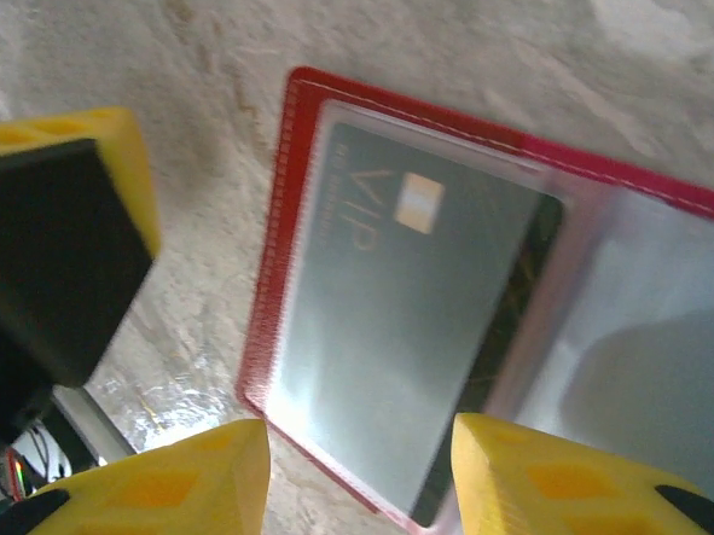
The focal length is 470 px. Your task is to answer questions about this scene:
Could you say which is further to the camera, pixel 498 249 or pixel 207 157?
pixel 207 157

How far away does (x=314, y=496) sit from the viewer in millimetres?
155

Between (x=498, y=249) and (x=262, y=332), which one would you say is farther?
(x=262, y=332)

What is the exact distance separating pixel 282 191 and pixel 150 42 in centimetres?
6.9

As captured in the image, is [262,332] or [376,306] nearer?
[376,306]

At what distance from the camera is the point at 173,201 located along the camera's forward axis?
0.16m

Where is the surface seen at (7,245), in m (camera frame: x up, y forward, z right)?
(0.004, 0.086, -0.064)

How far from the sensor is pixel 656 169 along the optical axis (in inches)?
3.17

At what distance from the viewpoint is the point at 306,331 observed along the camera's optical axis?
0.454 ft

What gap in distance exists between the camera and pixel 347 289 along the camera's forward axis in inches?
4.95

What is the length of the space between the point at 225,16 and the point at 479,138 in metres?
0.08

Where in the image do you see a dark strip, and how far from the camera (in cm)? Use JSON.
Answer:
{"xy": [520, 291], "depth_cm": 9.9}

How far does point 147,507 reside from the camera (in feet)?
0.20

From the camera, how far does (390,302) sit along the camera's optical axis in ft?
0.39

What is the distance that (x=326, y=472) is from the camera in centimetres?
14.9

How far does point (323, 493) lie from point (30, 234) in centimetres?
11.3

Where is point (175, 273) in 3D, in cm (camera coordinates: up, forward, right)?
(-0.2, 16.9, -6.5)

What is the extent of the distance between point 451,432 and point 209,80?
11.8 centimetres

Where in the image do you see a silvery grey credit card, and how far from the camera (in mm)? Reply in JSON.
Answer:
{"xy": [402, 319], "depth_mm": 118}
